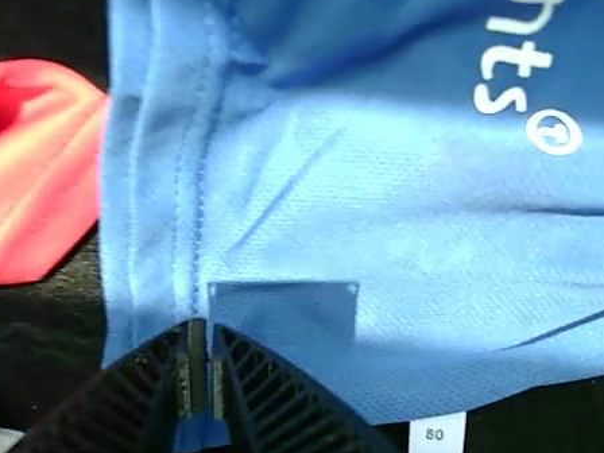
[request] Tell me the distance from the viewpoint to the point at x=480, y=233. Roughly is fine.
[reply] 156 mm
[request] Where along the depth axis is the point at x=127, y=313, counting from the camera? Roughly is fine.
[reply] 145 mm
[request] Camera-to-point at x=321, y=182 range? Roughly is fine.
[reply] 149 mm
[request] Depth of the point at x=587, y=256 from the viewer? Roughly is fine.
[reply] 156 mm
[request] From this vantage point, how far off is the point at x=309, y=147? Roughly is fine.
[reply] 148 mm
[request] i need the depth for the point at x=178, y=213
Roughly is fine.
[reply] 143 mm
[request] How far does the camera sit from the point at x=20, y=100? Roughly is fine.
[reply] 140 mm
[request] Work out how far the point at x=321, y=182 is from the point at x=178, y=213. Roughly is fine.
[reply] 35 mm
